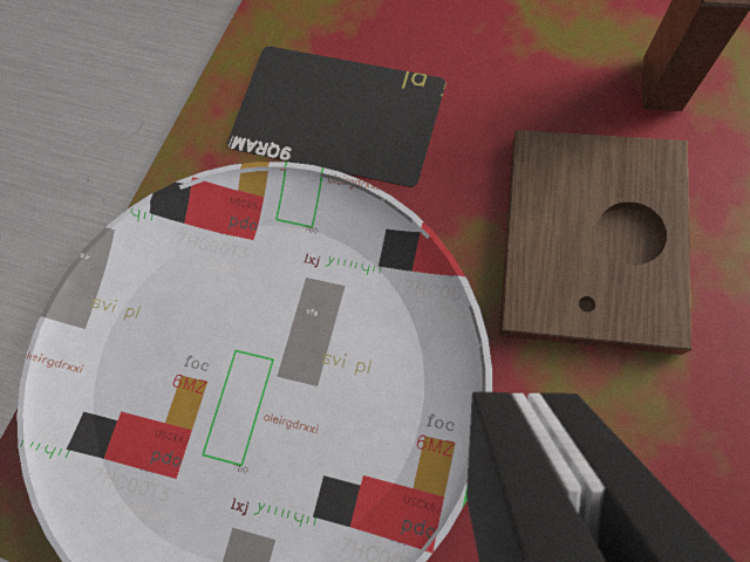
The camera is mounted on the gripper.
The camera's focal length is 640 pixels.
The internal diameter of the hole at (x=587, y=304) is 0.006 m.
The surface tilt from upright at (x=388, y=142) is 90 deg.
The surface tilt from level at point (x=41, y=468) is 31 deg.
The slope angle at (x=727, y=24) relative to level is 90 deg.
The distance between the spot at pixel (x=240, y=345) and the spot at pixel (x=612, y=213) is 0.154 m.
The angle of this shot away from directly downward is 18 deg.
